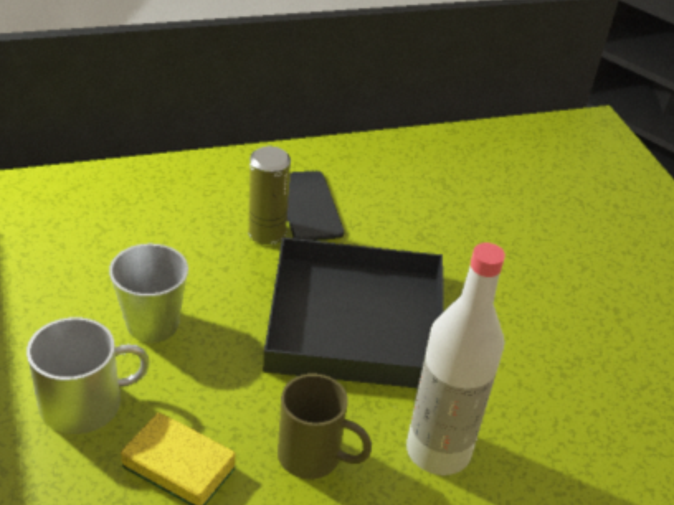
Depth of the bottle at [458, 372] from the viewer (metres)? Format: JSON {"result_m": 0.98}
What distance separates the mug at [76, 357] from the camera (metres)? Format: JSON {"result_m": 1.14}
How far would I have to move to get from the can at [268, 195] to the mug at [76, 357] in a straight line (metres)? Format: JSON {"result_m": 0.33}
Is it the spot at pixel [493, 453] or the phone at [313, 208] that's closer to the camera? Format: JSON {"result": "spot at pixel [493, 453]"}
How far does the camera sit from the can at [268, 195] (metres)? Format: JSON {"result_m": 1.30}
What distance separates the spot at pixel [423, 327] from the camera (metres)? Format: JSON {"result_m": 1.27}
